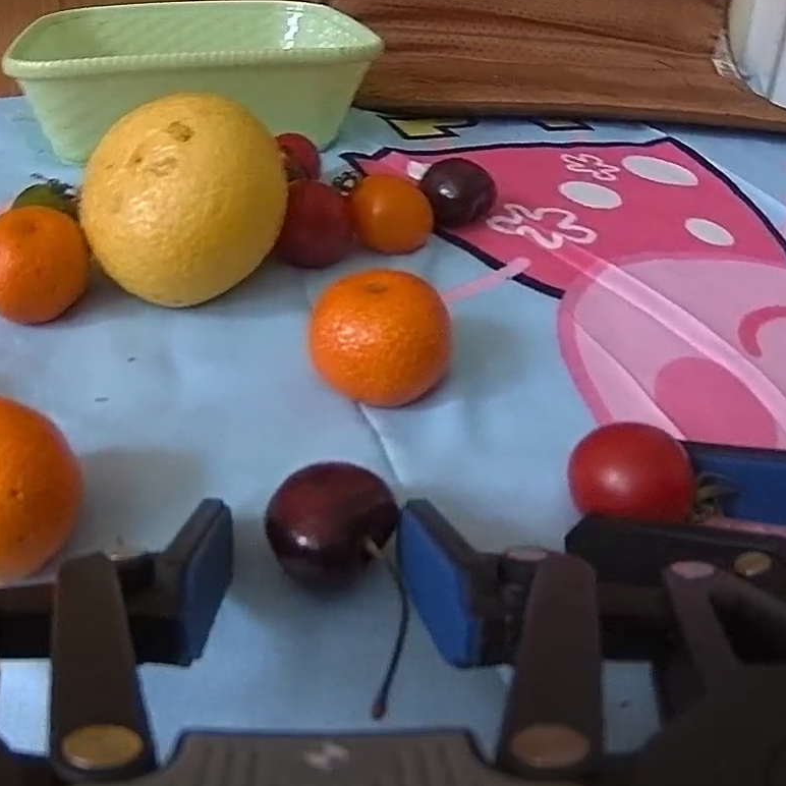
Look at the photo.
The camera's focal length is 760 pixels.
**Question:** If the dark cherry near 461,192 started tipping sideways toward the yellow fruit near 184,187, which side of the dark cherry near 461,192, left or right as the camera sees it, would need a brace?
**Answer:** left

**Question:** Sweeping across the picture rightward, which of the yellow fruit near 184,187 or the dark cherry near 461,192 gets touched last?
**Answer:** the dark cherry

